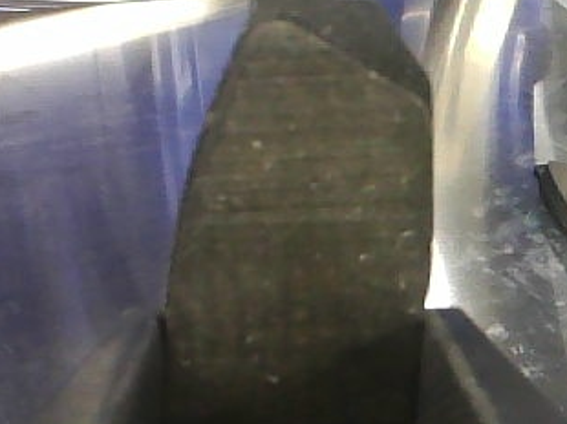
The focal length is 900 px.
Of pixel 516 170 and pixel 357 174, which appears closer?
pixel 357 174

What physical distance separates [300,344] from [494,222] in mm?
437

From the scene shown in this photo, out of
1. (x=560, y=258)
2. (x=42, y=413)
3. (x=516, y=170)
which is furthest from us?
(x=516, y=170)

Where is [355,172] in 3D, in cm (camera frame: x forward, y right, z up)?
(10.6, 0.9, 0.5)

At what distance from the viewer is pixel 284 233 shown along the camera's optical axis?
10.7 cm

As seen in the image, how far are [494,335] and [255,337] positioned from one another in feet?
1.221

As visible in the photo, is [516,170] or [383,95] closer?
[383,95]

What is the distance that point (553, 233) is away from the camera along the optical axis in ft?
1.742

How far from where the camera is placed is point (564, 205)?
53.7cm

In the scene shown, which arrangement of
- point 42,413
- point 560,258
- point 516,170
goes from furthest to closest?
point 516,170
point 560,258
point 42,413

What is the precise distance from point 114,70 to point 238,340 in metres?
0.498

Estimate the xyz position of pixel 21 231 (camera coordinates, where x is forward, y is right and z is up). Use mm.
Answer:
(463, -133, -9)

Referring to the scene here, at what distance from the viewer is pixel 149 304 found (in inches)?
17.30

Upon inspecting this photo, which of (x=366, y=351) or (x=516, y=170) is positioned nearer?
(x=366, y=351)

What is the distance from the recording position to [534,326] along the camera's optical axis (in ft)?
1.547

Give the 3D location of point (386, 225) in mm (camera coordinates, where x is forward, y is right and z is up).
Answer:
(107, 12, -2)

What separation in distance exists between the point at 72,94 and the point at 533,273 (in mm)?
295

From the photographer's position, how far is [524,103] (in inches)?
25.07

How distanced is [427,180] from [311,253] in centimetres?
1.6

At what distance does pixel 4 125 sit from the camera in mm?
525

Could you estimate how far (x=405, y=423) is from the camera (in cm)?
11.6

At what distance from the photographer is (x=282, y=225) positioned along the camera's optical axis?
10.6 cm
